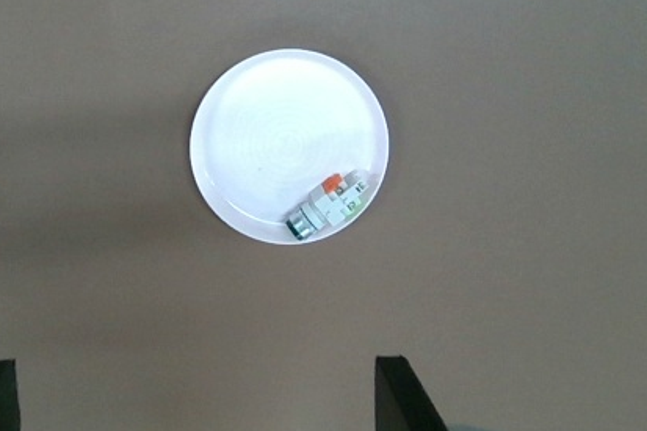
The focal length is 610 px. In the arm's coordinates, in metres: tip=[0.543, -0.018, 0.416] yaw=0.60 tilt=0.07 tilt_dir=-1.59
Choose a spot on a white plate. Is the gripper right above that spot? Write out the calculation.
White plate: pixel (287, 121)
Going straight down, the gripper lands at: (240, 133)
Error right in the picture ~ 0.045 m
Error up in the picture ~ 0.011 m
Picture right, in the arm's axes = (cos(yaw), sin(yaw)) = (cos(0.60), sin(0.60)) = (0.825, 0.565)
Picture up, in the arm's axes = (-sin(yaw), cos(yaw)) = (-0.565, 0.825)
Move = error right * picture right + error up * picture up = 0.045 * (0.825, 0.565) + 0.011 * (-0.565, 0.825) = (0.031, 0.034) m
Goal = tip + move = (0.543, -0.018) + (0.031, 0.034) = (0.574, 0.016) m
Distance to move = sqrt(0.031**2 + 0.034**2) = 0.046 m
Lined up (within 0.02 m)? 0.046 >= 0.02, so no
